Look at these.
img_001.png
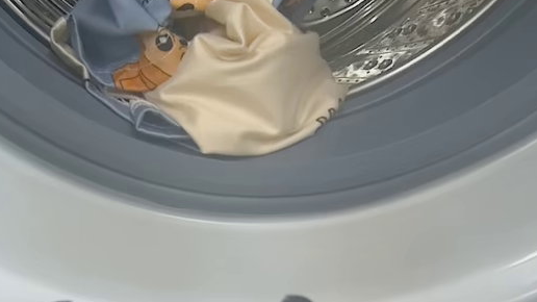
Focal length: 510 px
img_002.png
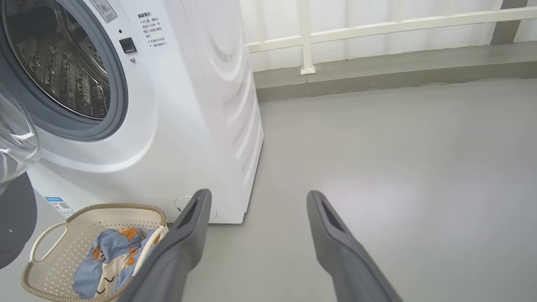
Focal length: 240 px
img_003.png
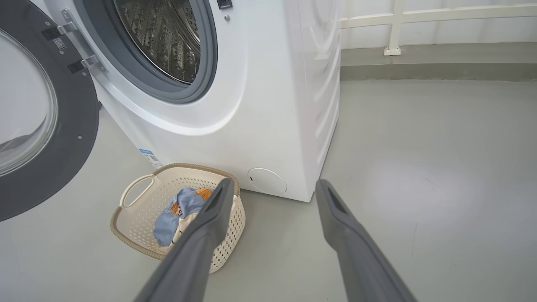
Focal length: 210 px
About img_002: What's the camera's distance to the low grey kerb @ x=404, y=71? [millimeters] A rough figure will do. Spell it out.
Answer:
one thousand fifty-four millimetres
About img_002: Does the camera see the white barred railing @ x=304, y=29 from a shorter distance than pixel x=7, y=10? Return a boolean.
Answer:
false
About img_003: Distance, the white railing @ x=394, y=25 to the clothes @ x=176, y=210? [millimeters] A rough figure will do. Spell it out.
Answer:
one thousand eighty-four millimetres
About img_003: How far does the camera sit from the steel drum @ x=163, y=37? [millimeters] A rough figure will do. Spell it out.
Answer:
five hundred seventeen millimetres
